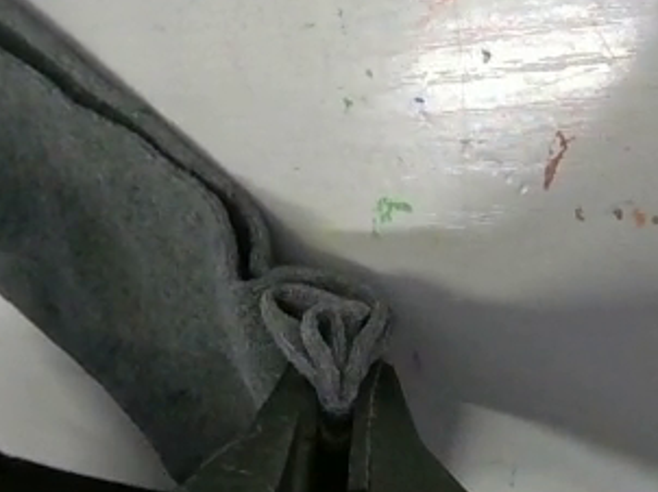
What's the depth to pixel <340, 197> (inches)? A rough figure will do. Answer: 6
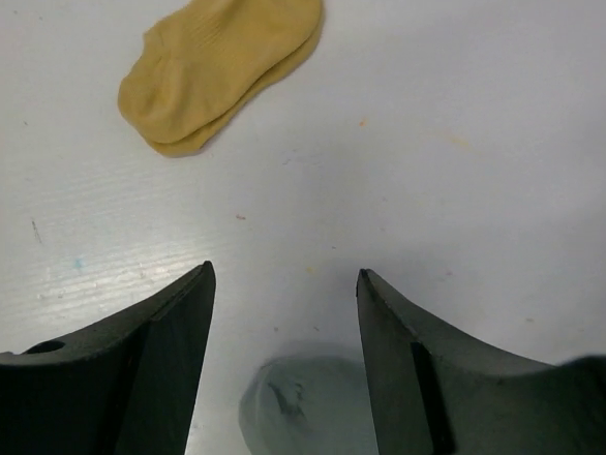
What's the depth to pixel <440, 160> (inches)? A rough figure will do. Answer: 11
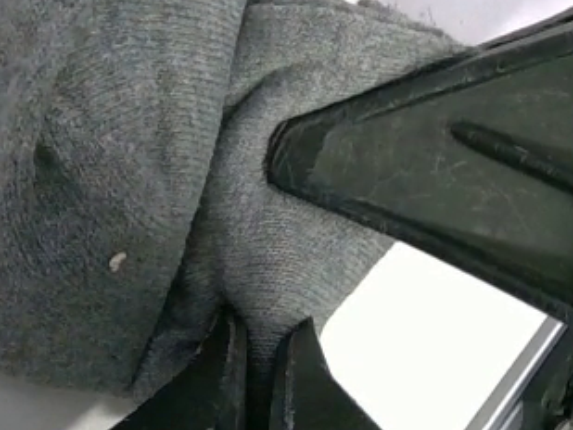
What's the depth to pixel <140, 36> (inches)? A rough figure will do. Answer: 5
